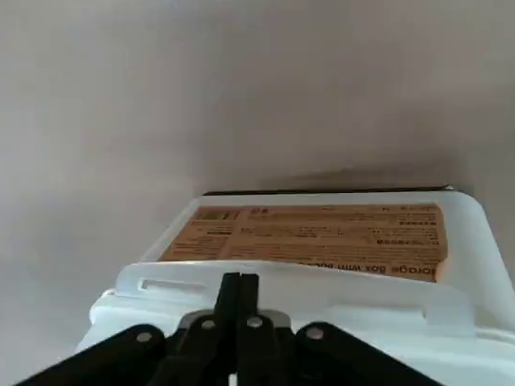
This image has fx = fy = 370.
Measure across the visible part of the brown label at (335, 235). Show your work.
Actual size ≈ 15.5 cm
Edges: (186, 224), (446, 244)
Size in the image = sqrt((446 - 186)^2 + (244 - 224)^2) = 261 px
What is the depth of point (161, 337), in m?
0.107
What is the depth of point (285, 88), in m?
0.220
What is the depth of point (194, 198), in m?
0.283
